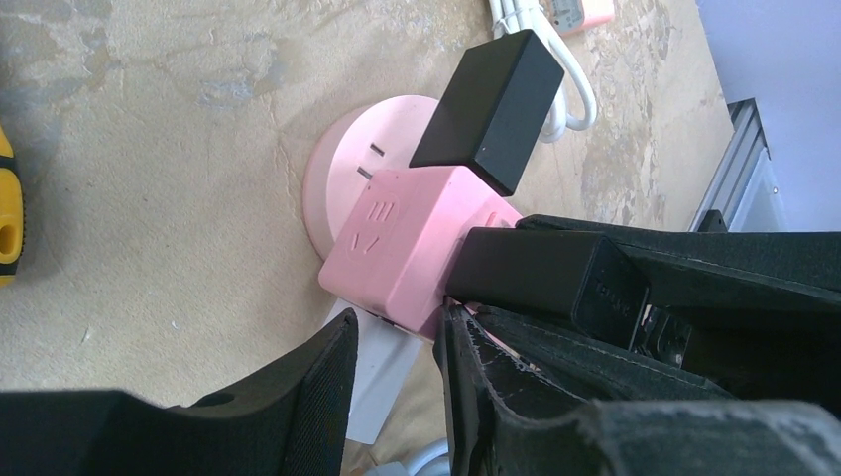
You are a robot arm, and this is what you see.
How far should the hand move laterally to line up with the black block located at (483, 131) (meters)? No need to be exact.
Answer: Right by 0.03 meters.
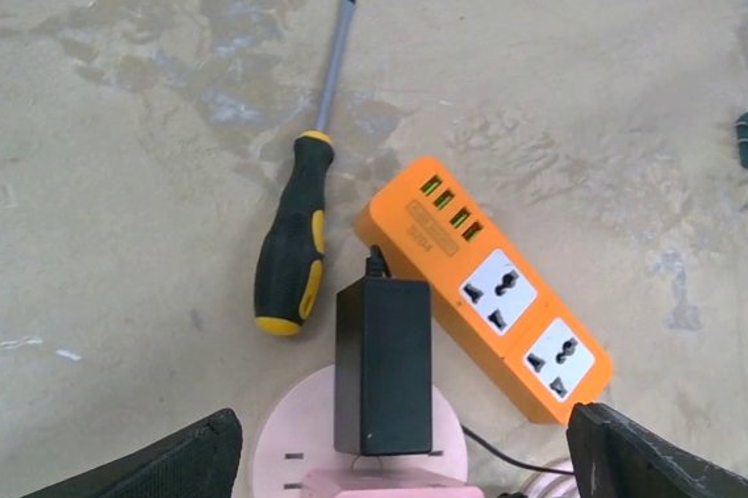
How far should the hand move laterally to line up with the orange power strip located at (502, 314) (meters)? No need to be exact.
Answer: Right by 0.04 meters.
